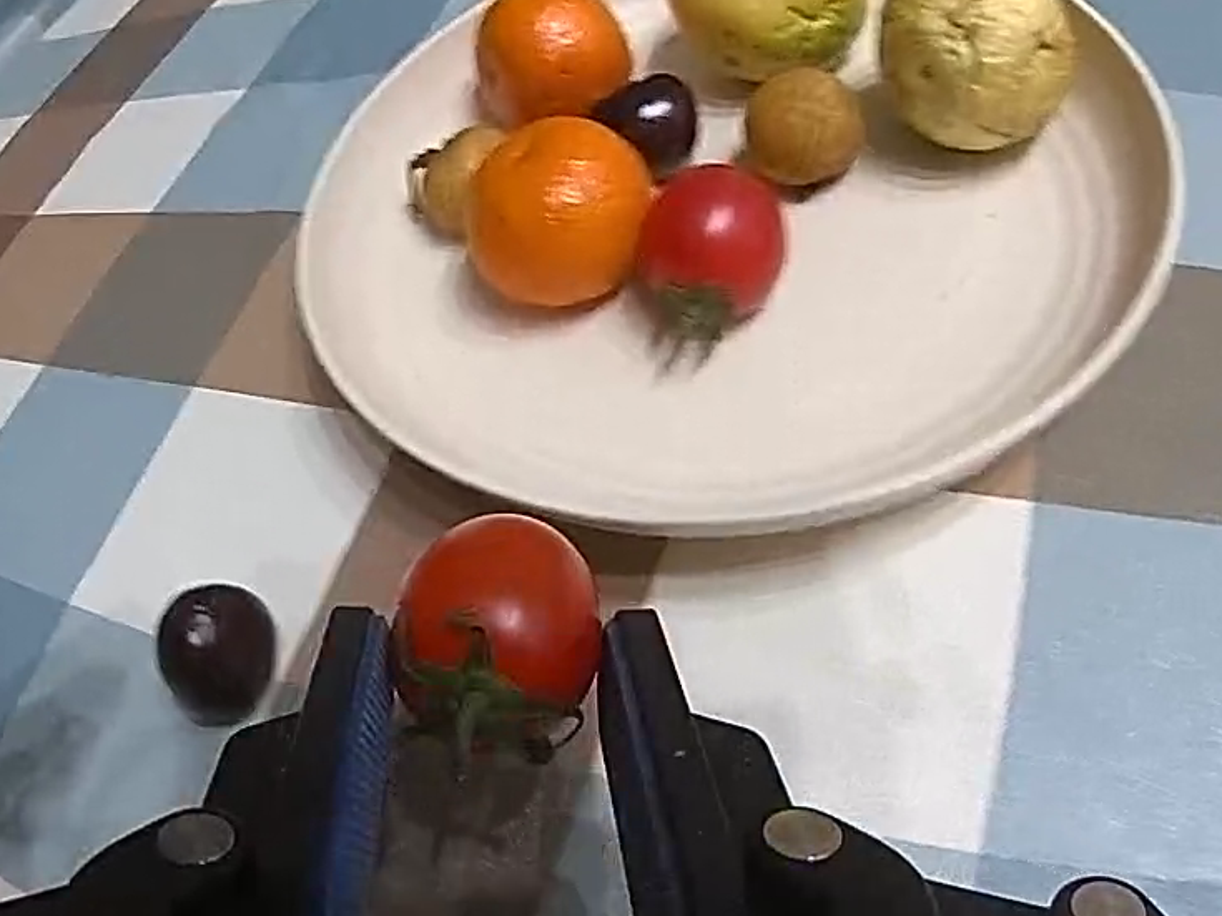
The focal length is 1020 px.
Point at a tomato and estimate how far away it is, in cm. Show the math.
Position in the image: (714, 228)
Endpoints: (676, 176), (749, 318)
Span in the image = sqrt((749 - 676)^2 + (318 - 176)^2) = 160 px
Physical span: about 3.2 cm
Distance from the camera = focal length * physical span / span in the image = 1020 * 3.2 / 160 = 20.4 cm
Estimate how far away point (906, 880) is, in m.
0.071
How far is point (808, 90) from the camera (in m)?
0.209
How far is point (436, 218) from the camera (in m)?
0.245
